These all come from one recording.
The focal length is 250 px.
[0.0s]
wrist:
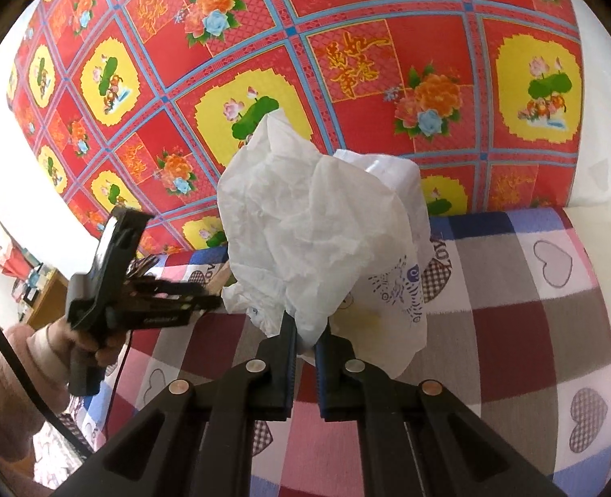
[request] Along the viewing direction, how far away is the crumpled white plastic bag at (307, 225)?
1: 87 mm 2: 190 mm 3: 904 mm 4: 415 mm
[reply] 1
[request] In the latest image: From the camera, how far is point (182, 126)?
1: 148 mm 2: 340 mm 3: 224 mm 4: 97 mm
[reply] 3
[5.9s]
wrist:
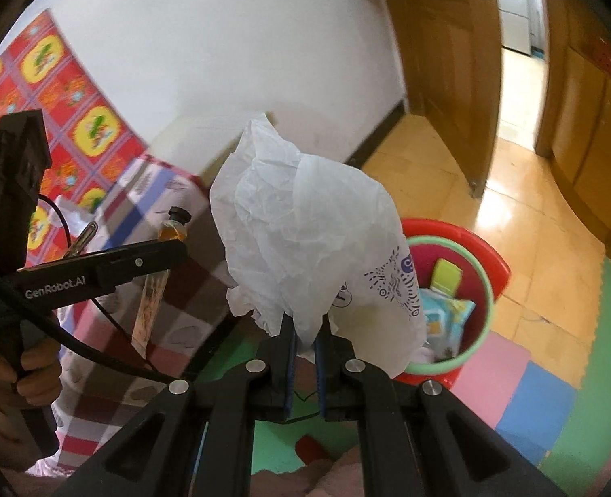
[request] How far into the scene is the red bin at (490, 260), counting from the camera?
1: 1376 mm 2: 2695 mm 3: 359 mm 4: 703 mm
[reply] 3
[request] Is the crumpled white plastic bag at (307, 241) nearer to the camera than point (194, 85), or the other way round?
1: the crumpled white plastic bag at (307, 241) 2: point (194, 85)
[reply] 1
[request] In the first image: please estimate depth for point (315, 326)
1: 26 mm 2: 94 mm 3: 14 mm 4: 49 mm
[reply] 2
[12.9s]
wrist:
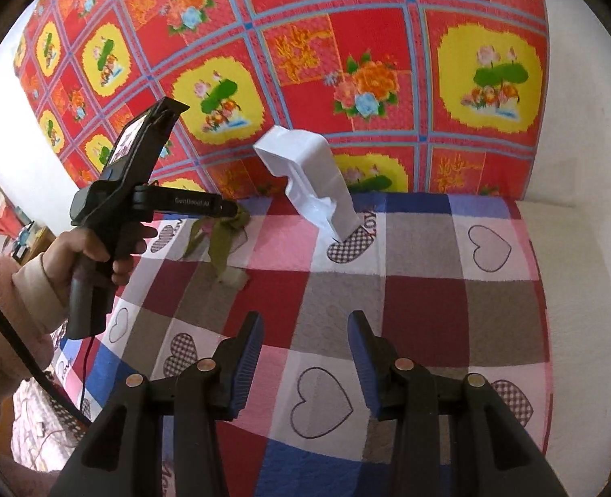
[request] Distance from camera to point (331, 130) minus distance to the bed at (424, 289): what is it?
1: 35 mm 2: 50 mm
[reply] 2
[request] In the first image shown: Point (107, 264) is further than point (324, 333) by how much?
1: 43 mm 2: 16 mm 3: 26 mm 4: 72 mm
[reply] 4
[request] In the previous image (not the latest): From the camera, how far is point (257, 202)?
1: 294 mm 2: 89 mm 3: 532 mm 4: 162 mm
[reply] 2
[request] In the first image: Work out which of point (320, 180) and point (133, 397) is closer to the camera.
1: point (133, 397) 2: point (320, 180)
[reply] 2
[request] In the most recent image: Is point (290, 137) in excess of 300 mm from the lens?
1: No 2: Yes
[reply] 1
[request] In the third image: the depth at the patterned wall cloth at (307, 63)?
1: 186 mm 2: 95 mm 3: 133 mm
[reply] 1
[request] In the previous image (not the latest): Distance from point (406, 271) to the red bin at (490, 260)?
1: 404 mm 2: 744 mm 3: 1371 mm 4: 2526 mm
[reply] 1
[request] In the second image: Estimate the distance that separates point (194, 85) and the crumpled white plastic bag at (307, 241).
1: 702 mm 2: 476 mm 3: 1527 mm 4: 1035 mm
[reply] 1
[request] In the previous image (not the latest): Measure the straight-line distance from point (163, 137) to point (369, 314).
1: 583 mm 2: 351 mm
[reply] 1
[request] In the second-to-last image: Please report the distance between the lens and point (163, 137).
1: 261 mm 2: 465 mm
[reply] 2
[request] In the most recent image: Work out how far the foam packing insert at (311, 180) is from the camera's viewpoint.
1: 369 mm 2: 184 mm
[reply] 2
